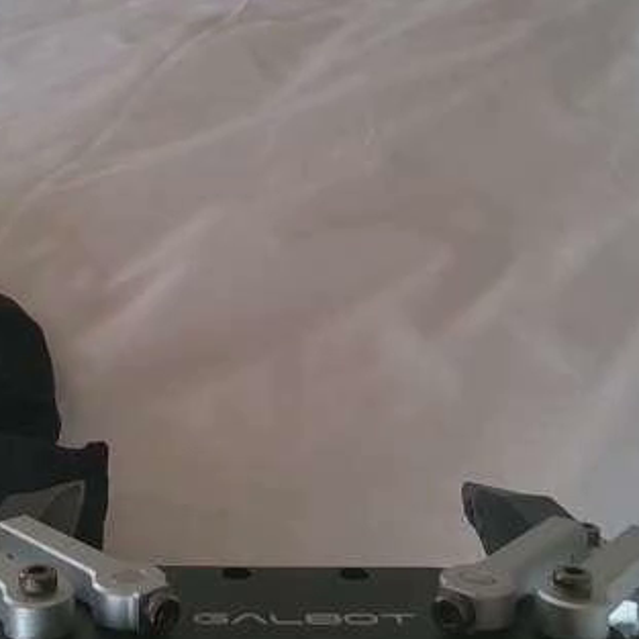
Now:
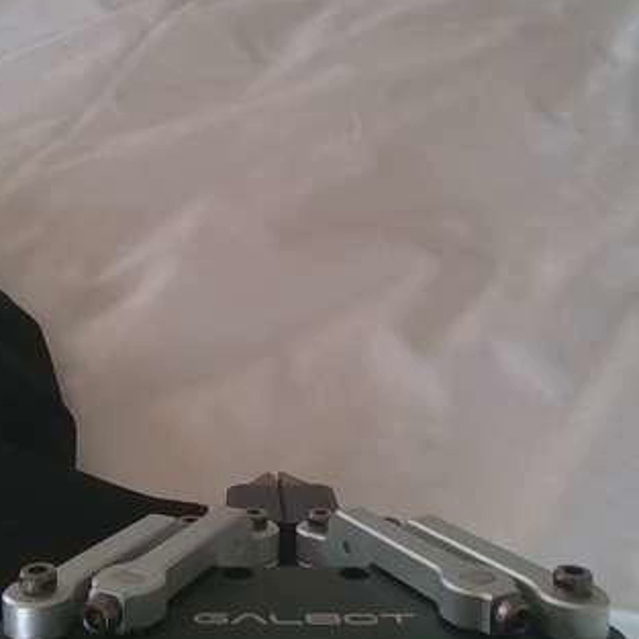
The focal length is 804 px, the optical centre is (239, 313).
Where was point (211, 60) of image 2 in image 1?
[227, 79]
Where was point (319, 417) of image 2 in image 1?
[325, 405]
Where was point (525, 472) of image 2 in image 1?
[542, 451]
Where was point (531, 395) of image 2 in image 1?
[549, 374]
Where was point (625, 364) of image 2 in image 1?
out of view
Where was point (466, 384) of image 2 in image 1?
[480, 367]
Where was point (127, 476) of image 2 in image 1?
[127, 468]
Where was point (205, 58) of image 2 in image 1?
[220, 78]
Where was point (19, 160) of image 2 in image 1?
[36, 180]
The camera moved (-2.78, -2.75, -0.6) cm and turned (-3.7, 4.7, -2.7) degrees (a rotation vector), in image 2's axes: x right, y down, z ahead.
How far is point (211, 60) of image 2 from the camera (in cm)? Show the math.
Same point in image 1: (227, 79)
Lens distortion: small
Without the rotation = (227, 79) rotated by (3.7, -4.7, 2.7) degrees = (172, 19)
Disparity in y = 19 - 60 = -41 px
Pixels from centre = 19 - 313 = -294 px
Depth = (focal length * move down - pixels from centre * move ahead) / disparity = (804 * (-2.75) - (-294) * (-0.6)) / (-41) = (-2211 - 176.4) / (-41) = -2387.4 / (-41) = 58.2 cm
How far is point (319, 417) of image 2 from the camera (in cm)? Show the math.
Same point in image 1: (325, 405)
Lens distortion: small
Without the rotation = (325, 405) rotated by (3.7, -4.7, 2.7) degrees = (255, 355)
Disparity in x = 255 - 319 = -64 px
Pixels from centre = 255 - 239 = 16 px
Depth = (focal length * move right - pixels from centre * move ahead) / disparity = (804 * (-2.78) - 16 * (-0.6)) / (-64) = (-2235.12 - (-9.6)) / (-64) = -2225.52 / (-64) = 34.8 cm
